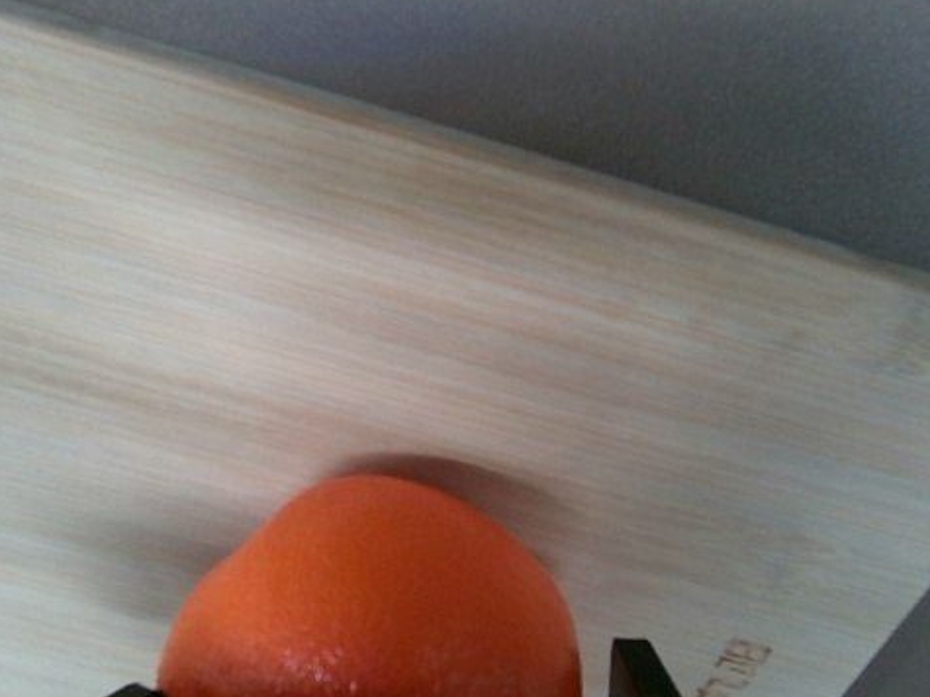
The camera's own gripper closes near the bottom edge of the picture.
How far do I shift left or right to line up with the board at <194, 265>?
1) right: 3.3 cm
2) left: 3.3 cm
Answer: 2
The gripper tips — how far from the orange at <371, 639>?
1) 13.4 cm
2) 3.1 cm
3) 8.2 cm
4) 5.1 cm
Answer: 4
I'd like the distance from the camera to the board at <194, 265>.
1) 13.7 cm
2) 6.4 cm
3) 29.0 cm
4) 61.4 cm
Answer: 1
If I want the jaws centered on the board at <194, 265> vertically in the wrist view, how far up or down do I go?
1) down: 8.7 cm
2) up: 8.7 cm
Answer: 2
